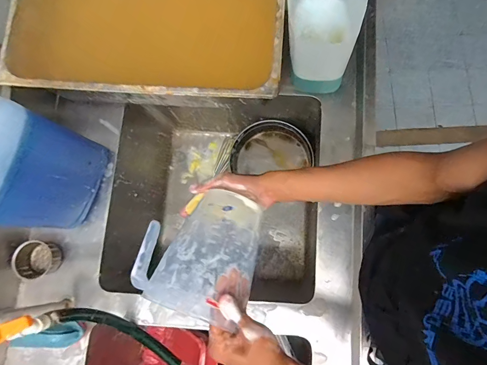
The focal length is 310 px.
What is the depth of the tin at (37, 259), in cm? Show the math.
Edge pixels: (10, 259), (63, 259)
True span ≈ 10.7 cm
Span in pixels = 63 - 10 = 53 px
Depth = focal length * true span / span in pixels = 310 * 10.7 / 53 = 62.6 cm
